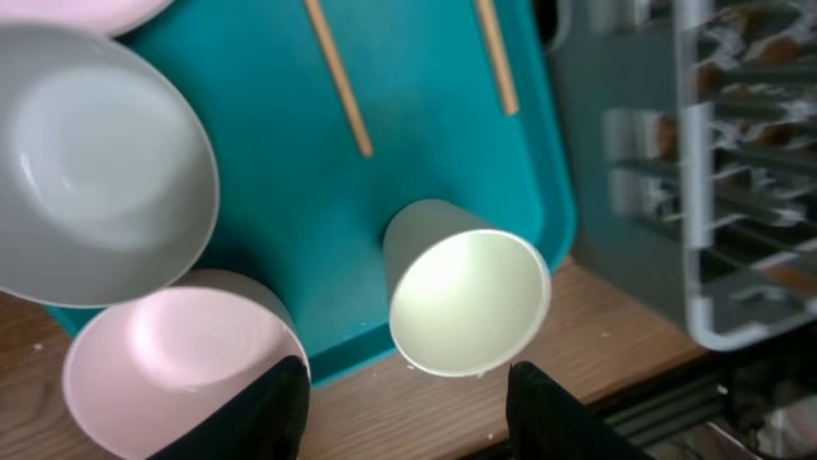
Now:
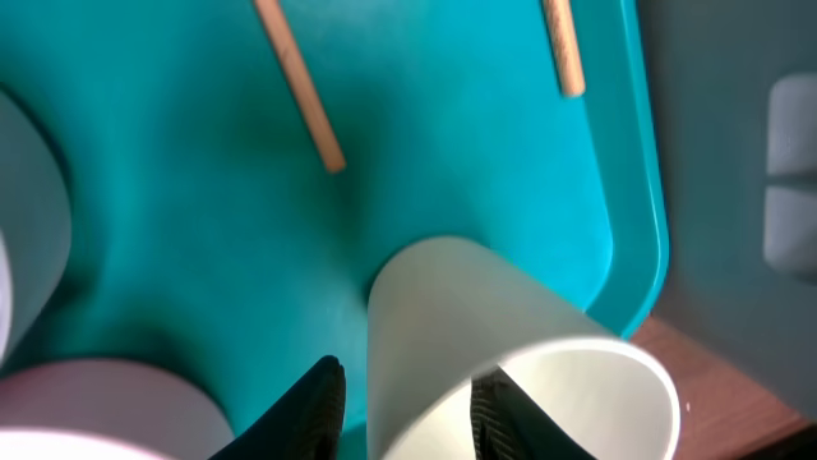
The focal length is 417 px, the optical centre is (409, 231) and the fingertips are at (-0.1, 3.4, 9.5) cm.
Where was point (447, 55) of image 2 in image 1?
[433, 89]
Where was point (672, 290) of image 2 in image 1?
[582, 241]
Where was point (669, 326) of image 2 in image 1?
[588, 271]
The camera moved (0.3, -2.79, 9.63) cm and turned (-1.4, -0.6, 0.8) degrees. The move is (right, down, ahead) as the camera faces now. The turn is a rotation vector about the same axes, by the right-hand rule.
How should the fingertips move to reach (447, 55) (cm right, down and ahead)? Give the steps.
Match in image 1: (433, 89)
Lens distortion: small
Corrected for the turn = (433, 89) rotated by (1.4, 0.6, -0.8) degrees = (436, 77)
Parallax in y = 77 − 55 = 22 px
Pixels from centre = 77 − 231 = -154 px
Depth = (focal length × move down − pixels from centre × move ahead) ÷ parallax = (417 × (-2.79) − (-154) × 9.63) ÷ 22 = (-1163.43 − (-1483.02)) ÷ 22 = 319.59 ÷ 22 = 14.5 cm
Right of the camera = (x − centre x) × depth ÷ focal length = (447 − 409) × 14.5 ÷ 417 = 1.3 cm
Down from the camera = (y − centre y) × depth ÷ focal length = (55 − 231) × 14.5 ÷ 417 = -6.1 cm
From the fingertips = (right, down, depth) − fingertips = (1.3, -6.1, 14.5) − (-0.1, 3.4, 9.5) = (1.4, -9.5, 5.0) cm
Would closing now pinch that exact spot? no
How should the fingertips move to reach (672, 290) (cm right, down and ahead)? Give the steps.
Match in image 1: (582, 241)
Lens distortion: small
Corrected for the turn = (582, 241) rotated by (1.4, 0.6, -0.8) degrees = (587, 228)
Parallax in x = 587 − 672 = -85 px
Pixels from centre = 587 − 409 = 178 px
Depth = (focal length × move right − pixels from centre × move ahead) ÷ parallax = (417 × 0.3 − 178 × 9.63) ÷ (-85) = (125.1 − 1714.14) ÷ (-85) = -1589.04 ÷ (-85) = 18.7 cm
Right of the camera ≈ 12.0 cm
Down from the camera ≈ 2.7 cm
From the fingertips = (right, down, depth) − fingertips = (12.0, 2.7, 18.7) − (-0.1, 3.4, 9.5) = (12.1, -0.7, 9.2) cm
Would closing now pinch that exact spot? no
